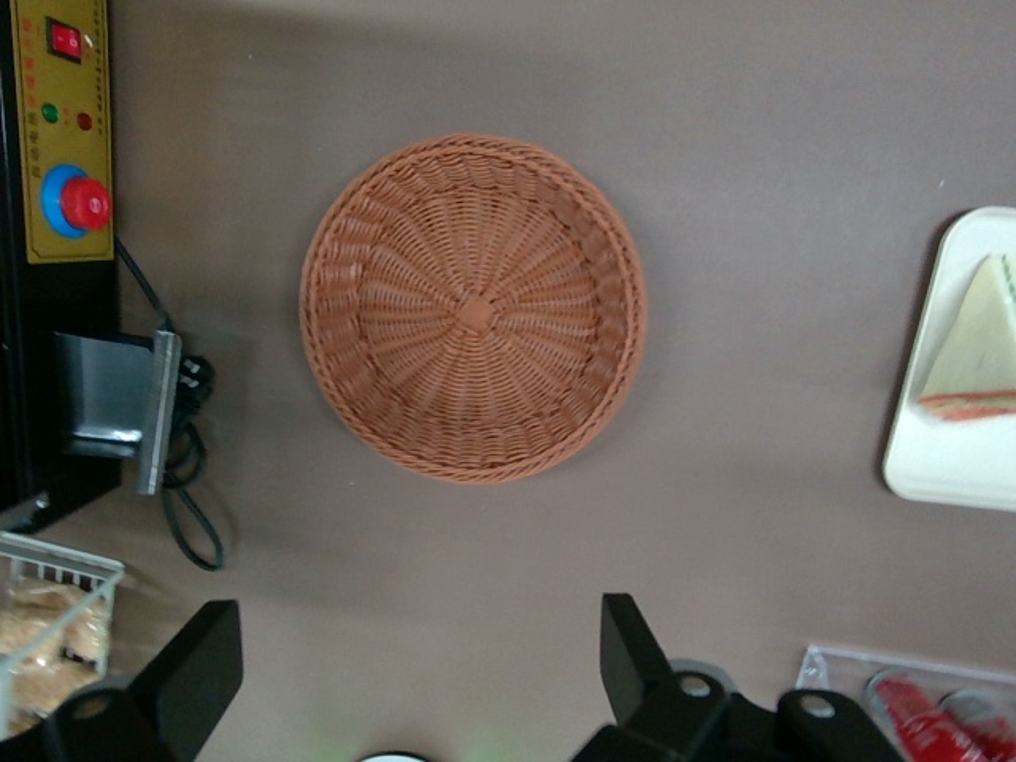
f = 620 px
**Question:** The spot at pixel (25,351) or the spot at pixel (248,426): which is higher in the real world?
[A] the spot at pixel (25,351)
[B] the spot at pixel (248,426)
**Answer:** A

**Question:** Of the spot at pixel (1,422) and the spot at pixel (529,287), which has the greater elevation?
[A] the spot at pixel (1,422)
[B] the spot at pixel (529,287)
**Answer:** A

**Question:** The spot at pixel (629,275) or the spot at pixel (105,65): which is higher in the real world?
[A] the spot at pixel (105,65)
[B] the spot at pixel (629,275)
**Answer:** B

